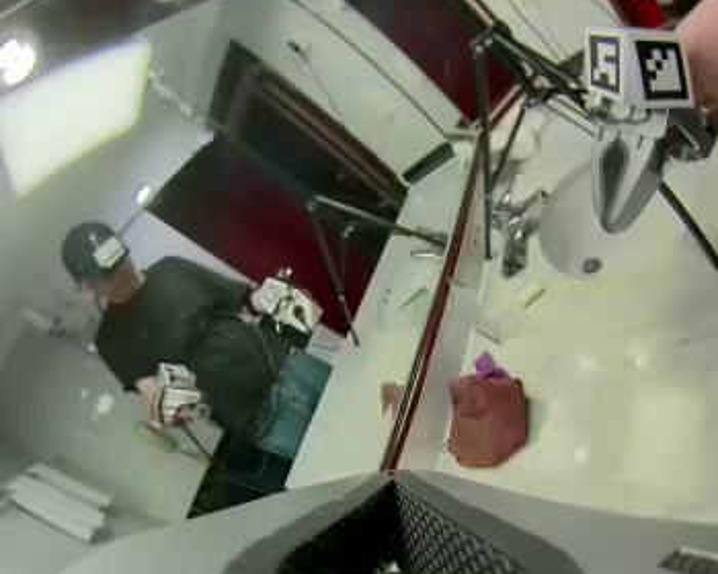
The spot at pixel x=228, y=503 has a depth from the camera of 142 cm.
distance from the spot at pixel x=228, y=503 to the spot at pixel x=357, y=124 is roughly 210 cm
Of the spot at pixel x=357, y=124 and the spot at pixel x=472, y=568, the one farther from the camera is the spot at pixel x=357, y=124.
